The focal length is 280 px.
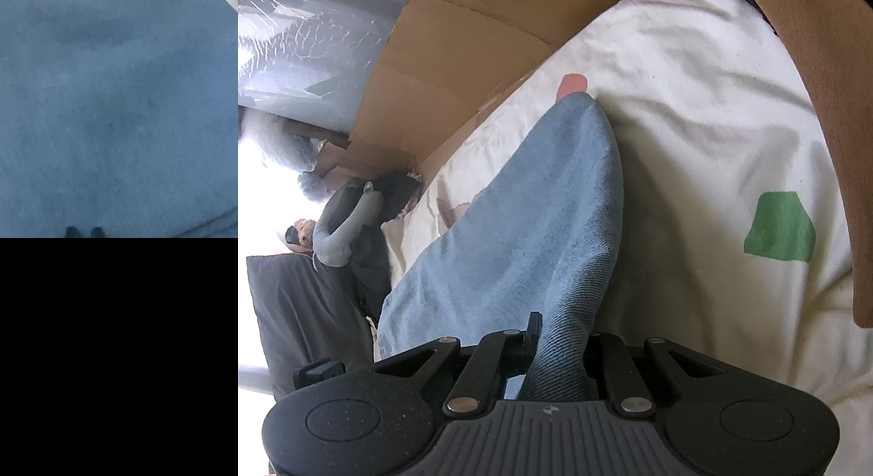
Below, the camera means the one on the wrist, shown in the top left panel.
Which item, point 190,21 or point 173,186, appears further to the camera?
point 190,21

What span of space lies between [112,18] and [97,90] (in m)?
0.07

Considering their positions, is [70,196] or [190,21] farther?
[190,21]

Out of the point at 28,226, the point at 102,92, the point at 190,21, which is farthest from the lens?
the point at 190,21

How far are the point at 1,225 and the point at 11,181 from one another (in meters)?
0.02

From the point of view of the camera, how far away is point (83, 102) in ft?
0.57

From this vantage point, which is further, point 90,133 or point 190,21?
point 190,21

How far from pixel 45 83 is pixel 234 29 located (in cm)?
19.2

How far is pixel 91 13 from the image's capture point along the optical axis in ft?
0.65

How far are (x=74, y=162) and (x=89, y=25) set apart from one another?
10.0 centimetres

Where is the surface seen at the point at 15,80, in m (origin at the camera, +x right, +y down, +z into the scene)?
(-0.060, -0.024, 0.157)

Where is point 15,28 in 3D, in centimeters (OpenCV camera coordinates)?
(-6.3, -5.9, 16.4)

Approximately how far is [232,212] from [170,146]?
0.06 m

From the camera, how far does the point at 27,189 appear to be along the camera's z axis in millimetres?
140

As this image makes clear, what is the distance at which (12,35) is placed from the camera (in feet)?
0.53

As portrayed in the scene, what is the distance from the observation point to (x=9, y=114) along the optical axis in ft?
0.49

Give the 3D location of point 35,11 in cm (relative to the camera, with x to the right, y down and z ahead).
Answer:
(-5.3, -7.4, 17.4)

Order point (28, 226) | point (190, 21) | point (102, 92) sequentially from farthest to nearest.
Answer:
1. point (190, 21)
2. point (102, 92)
3. point (28, 226)

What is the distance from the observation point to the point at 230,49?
234mm

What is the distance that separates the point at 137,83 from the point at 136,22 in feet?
0.19

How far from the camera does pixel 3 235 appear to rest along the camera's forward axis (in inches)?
4.95

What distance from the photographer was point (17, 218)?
5.21 inches

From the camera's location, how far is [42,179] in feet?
0.48
